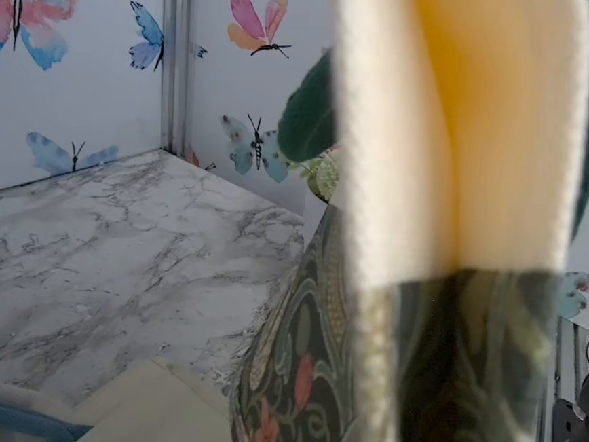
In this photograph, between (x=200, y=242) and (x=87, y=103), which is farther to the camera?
(x=87, y=103)

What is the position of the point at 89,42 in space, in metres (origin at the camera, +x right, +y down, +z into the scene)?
(-0.260, -0.222, 0.754)

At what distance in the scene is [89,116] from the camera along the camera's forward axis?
0.79 m

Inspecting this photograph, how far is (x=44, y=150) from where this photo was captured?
756mm

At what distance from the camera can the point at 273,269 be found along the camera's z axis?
0.64 m

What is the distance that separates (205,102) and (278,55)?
0.17 m

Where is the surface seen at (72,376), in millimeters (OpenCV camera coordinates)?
(-184, 130, 457)

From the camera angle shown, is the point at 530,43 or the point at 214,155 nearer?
the point at 530,43

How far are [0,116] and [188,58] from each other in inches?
11.01

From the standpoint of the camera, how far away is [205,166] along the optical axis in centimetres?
91.6

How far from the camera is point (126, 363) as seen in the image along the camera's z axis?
47.7cm

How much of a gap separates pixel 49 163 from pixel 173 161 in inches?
6.19

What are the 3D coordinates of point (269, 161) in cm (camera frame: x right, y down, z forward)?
(-3.3, -9.2, 85.2)

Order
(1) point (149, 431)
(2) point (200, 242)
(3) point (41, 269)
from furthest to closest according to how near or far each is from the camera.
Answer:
(2) point (200, 242) > (3) point (41, 269) > (1) point (149, 431)

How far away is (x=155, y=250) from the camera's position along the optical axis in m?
0.63

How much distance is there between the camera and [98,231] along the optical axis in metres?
0.64

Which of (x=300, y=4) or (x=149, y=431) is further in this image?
(x=300, y=4)

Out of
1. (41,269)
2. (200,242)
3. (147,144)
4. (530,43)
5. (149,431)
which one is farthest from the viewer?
(147,144)

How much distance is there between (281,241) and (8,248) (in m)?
0.30

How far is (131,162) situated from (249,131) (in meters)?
0.18

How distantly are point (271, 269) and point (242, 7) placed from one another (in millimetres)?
398

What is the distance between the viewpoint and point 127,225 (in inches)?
26.11

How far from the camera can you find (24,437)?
0.40 m
